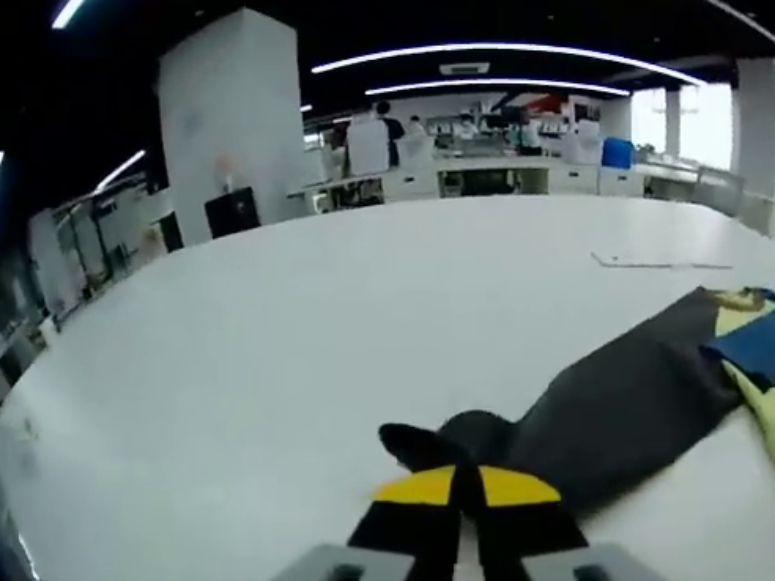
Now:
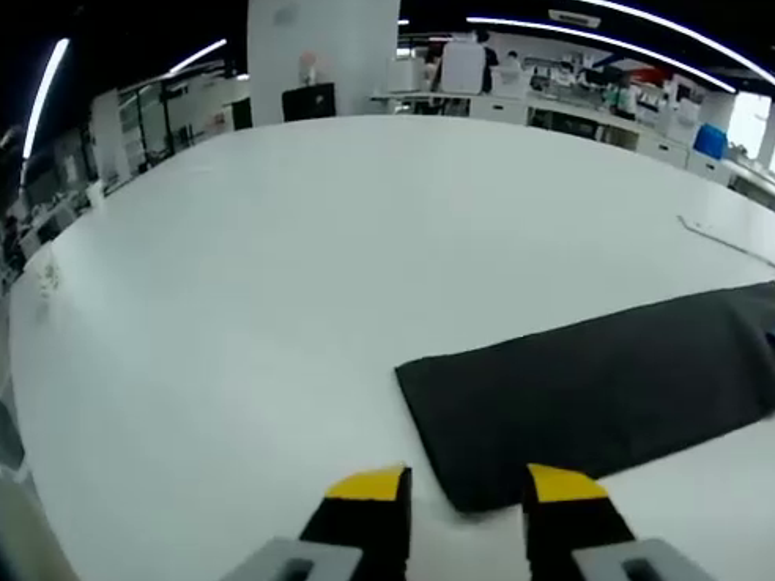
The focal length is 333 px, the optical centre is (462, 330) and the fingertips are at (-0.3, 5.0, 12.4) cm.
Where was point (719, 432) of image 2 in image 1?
[672, 458]
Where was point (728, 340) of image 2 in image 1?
[662, 371]
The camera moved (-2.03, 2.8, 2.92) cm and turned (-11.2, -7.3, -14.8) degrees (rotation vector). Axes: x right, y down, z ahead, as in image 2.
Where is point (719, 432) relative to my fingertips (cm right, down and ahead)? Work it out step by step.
Same point in image 1: (672, 458)
Lens distortion: too large to triangulate
Depth by eye ~ 15.2 cm
Right of the camera ~ 15.8 cm
Down from the camera ~ 6.2 cm
From the fingertips = (right, down, depth) - fingertips = (15.8, 6.2, 15.2) - (-0.3, 5.0, 12.4) = (16.1, 1.2, 2.8) cm
Would the fingertips close on that exact spot? no
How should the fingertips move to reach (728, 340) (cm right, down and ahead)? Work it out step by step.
Same point in image 1: (662, 371)
Lens distortion: too large to triangulate
Depth by eye ~ 21.0 cm
Right of the camera ~ 22.0 cm
Down from the camera ~ 0.9 cm
From the fingertips = (right, down, depth) - fingertips = (22.0, 0.9, 21.0) - (-0.3, 5.0, 12.4) = (22.3, -4.1, 8.6) cm
Would the fingertips close on that exact spot? no
